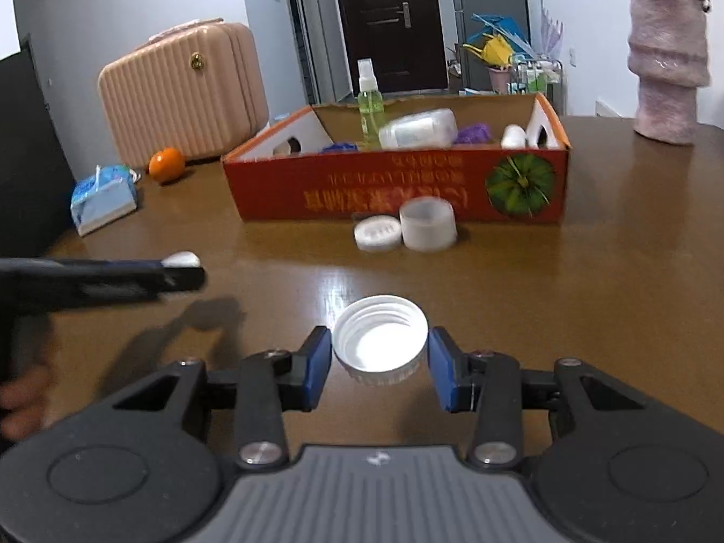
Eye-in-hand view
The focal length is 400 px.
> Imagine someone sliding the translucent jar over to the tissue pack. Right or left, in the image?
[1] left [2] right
1
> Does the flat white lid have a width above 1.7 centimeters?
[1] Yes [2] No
1
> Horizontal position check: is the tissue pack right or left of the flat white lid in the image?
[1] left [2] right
1
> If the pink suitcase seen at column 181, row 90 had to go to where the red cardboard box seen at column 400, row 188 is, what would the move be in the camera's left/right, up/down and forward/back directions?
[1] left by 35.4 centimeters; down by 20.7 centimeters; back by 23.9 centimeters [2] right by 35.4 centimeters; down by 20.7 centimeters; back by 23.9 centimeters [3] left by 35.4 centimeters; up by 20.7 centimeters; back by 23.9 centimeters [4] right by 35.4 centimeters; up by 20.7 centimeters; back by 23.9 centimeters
2
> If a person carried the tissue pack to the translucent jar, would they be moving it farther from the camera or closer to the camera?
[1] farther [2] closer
2
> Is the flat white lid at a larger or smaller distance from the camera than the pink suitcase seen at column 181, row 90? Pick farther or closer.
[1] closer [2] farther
1
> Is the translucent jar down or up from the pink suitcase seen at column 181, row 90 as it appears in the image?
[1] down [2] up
1
